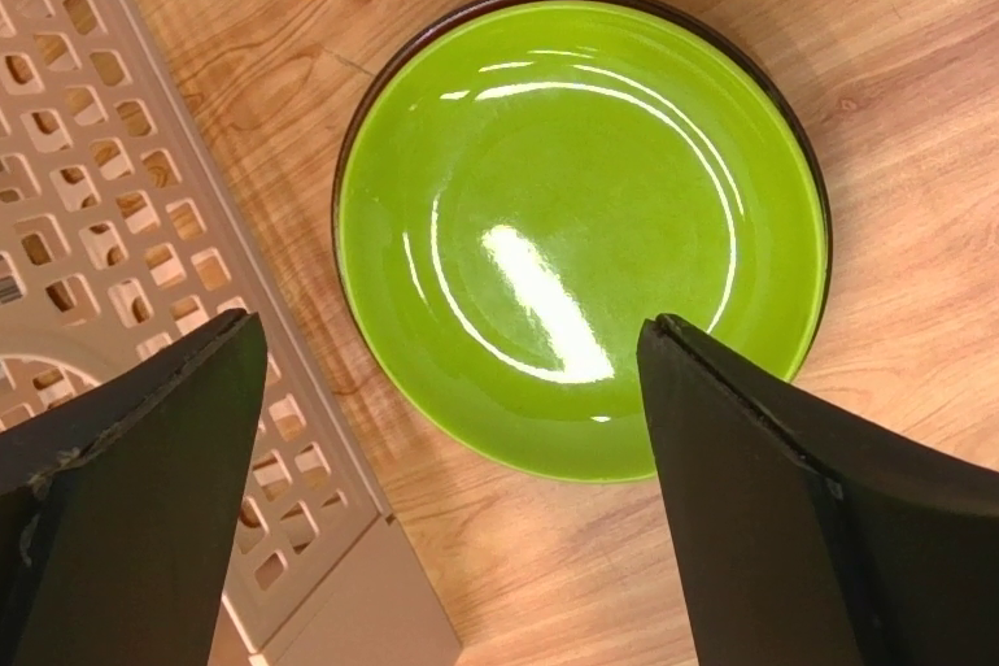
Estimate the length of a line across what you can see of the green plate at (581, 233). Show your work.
Physical span ~ 15.2 cm
Opposite edges: (379, 362), (775, 87)
Apparent span = sqrt((775 - 379)**2 + (362 - 87)**2) = 482 px
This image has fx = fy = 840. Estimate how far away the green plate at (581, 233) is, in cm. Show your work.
Depth = focal length * physical span / apparent span = 840 * 15.2 / 482 = 26.5 cm
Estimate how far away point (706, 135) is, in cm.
24.3
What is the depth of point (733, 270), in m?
0.251
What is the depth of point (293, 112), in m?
0.310
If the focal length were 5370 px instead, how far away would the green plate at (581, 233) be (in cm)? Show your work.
Depth = focal length * physical span / apparent span = 5370 * 15.2 / 482 = 169.3 cm
